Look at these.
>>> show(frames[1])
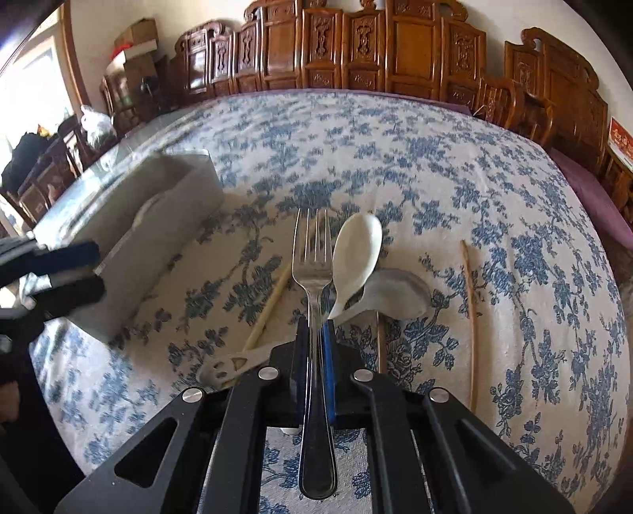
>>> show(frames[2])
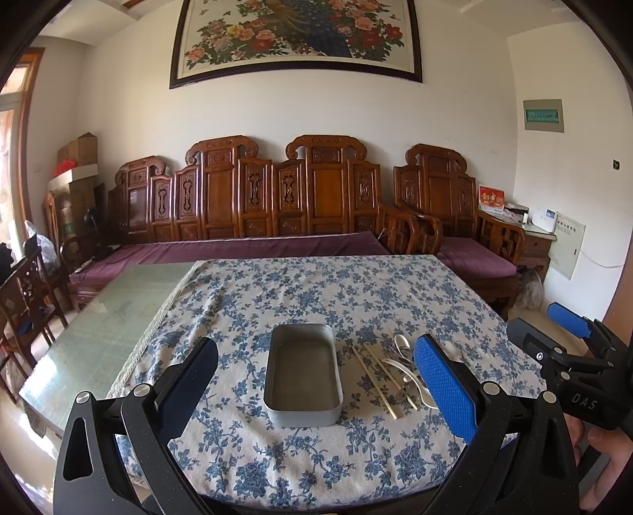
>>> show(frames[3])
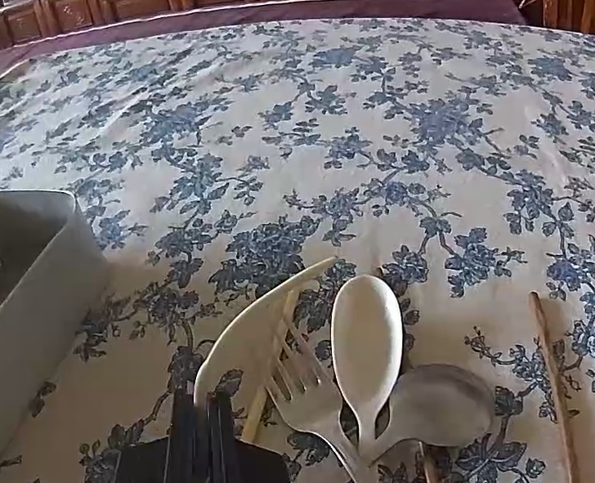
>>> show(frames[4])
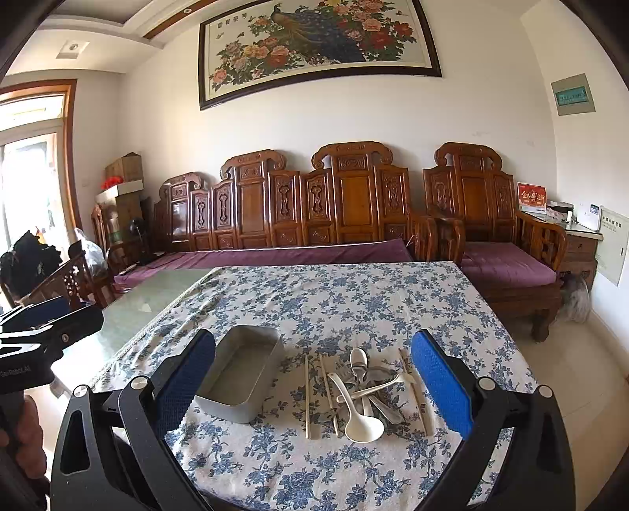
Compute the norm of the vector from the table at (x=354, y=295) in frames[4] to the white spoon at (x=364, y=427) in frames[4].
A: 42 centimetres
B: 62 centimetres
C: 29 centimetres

A

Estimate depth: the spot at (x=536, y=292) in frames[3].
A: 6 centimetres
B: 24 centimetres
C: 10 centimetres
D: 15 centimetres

B

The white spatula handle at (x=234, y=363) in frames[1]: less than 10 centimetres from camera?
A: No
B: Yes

A

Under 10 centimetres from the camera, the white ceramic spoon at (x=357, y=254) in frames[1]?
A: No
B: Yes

A

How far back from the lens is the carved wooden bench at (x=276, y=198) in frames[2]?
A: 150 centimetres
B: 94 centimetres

A

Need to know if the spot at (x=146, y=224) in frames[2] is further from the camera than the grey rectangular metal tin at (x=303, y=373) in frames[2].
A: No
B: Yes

B

